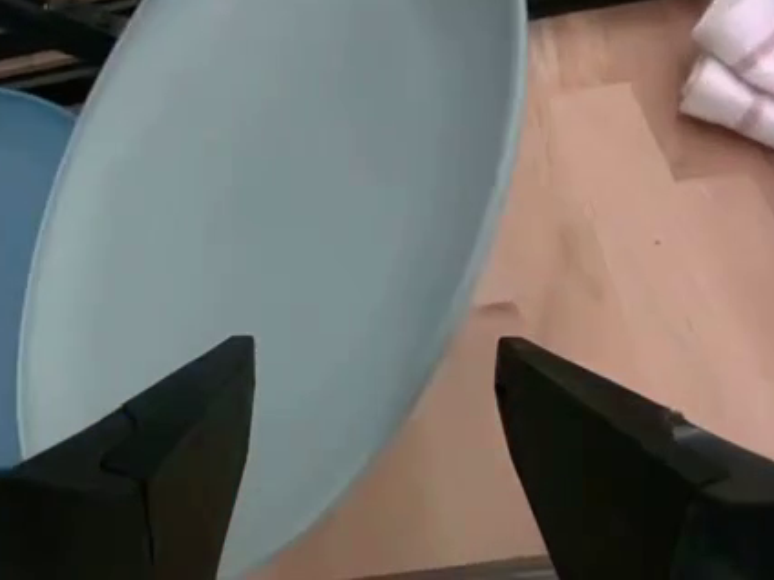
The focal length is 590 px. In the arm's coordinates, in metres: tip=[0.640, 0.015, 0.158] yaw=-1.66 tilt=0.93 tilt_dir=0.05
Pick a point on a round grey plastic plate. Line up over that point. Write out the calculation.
Round grey plastic plate: pixel (305, 35)
Spot straight below the gripper: (421, 497)
Gap right in the picture ≈ -0.021 m
Gap up in the picture ≈ 0.122 m
Picture right, in the arm's axes = (cos(yaw), sin(yaw)) = (cos(-1.66), sin(-1.66)) = (-0.089, -0.996)
Picture up, in the arm's axes = (-sin(yaw), cos(yaw)) = (0.996, -0.089)
Move = gap right · picture right + gap up · picture up = -0.021 · (-0.089, -0.996) + 0.122 · (0.996, -0.089) = (0.123, 0.010) m
Target = tip + move = (0.640, 0.015) + (0.123, 0.010) = (0.763, 0.025) m
Distance to move = √(0.123² + 0.010²) = 0.123 m
Lined up before the move (within 0.02 m)? 0.123 ≥ 0.02, so no
